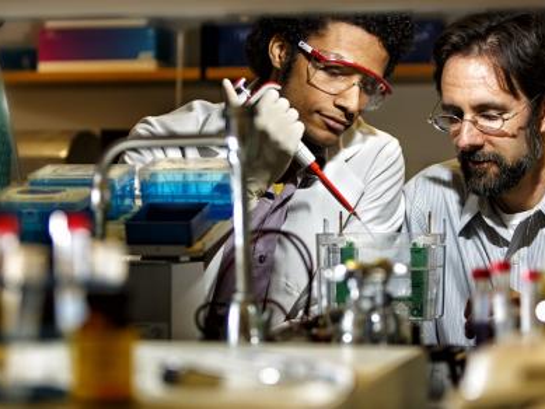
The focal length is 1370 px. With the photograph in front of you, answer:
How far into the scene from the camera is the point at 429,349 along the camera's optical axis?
6.03 ft

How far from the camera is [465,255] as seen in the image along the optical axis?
9.86 ft

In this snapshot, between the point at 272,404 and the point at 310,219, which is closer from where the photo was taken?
the point at 272,404

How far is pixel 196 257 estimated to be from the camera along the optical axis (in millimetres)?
2171

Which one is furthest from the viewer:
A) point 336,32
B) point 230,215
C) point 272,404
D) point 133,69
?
point 133,69

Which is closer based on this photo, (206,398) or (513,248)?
(206,398)

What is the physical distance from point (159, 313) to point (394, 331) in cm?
46

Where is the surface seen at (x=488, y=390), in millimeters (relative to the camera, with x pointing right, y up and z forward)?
(176, -152, 1113)

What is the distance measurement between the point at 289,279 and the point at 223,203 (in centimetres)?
35

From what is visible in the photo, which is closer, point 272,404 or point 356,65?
point 272,404

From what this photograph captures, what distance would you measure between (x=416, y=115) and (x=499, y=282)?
1.70m

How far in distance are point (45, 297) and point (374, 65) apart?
5.48 feet

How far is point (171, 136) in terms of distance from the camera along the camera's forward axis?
186 centimetres

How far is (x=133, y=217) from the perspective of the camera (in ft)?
7.39

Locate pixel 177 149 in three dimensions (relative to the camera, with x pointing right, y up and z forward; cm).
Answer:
(-18, 10, 257)

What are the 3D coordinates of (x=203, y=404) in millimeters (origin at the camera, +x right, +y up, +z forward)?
(-59, -170, 1167)

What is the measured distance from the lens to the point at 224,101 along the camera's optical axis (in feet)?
9.50

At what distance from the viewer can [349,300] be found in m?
1.88

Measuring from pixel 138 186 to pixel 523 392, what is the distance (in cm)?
132

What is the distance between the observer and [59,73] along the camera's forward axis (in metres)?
3.86

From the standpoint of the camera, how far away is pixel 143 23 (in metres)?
3.73

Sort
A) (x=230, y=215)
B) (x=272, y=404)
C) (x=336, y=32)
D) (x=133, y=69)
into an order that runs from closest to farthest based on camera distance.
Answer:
(x=272, y=404) → (x=230, y=215) → (x=336, y=32) → (x=133, y=69)

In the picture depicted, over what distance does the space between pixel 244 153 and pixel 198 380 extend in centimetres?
65
